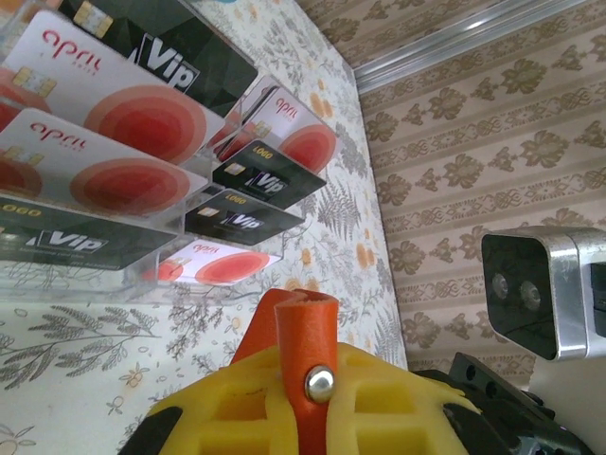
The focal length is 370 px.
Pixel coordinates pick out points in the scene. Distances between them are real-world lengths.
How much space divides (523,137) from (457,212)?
171 millimetres

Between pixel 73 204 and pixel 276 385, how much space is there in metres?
0.160

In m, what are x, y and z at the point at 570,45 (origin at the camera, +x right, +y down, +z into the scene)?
(0.455, -0.313, 0.629)

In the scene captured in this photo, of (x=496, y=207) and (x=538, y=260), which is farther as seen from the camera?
(x=496, y=207)

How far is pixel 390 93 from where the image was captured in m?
0.786

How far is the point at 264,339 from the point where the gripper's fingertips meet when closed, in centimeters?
3.4

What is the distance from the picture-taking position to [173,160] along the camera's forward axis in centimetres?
19.2

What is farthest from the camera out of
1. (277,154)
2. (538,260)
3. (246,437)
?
(277,154)

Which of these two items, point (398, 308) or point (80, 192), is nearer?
point (80, 192)

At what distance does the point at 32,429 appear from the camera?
6.63 inches

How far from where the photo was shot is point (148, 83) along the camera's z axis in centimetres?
15.0

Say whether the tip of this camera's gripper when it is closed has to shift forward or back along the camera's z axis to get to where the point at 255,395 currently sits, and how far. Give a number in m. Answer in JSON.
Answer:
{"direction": "back", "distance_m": 0.023}

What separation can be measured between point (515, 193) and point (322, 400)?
69.5 cm

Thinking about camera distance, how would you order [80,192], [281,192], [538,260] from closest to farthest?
[538,260], [80,192], [281,192]

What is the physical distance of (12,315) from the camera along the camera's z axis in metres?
0.171

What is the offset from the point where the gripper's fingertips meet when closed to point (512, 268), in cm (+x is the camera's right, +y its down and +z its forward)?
(7.4, -1.9, 4.0)

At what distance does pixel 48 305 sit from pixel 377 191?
0.665 m

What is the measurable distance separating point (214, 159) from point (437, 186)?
59.6 cm

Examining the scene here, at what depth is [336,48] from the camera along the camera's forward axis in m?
0.714

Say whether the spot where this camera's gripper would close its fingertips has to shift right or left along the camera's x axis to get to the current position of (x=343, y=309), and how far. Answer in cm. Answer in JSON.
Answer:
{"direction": "right", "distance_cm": 4.6}

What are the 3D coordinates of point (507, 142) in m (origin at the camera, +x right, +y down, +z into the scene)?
(0.364, -0.155, 0.663)

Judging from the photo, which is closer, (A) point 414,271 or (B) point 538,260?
(B) point 538,260

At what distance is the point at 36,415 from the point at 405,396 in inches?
7.31

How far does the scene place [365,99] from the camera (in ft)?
2.662

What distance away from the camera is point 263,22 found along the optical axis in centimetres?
46.1

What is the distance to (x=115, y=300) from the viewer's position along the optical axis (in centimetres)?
21.4

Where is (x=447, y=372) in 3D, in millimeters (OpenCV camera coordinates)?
(259, 263, 671)
